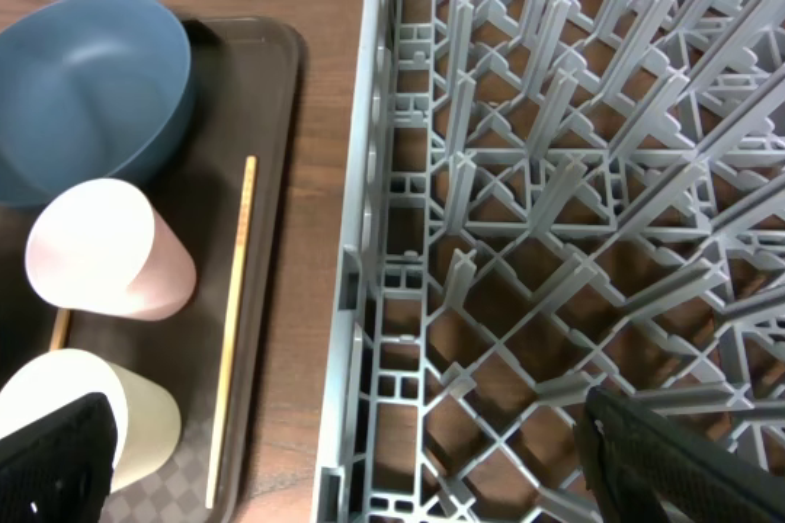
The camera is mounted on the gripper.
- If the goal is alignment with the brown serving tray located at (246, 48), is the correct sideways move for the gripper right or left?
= left
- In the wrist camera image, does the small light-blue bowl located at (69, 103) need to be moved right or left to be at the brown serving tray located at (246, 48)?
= right
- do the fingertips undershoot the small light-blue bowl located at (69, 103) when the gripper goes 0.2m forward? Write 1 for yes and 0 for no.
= 1
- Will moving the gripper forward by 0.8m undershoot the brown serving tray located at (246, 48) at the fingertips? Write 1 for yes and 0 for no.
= 0
